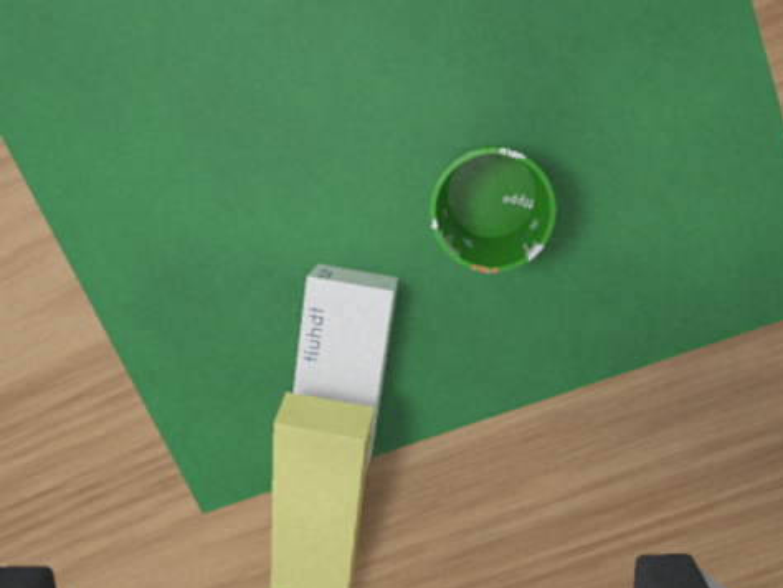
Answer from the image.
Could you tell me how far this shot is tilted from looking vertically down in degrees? 17 degrees.
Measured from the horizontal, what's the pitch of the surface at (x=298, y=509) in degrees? 19 degrees.
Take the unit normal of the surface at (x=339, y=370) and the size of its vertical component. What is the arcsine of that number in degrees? 90 degrees.
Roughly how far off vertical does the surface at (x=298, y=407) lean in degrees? 19 degrees.
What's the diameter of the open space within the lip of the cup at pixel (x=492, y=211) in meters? 0.050 m.
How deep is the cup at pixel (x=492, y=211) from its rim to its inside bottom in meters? 0.049 m.
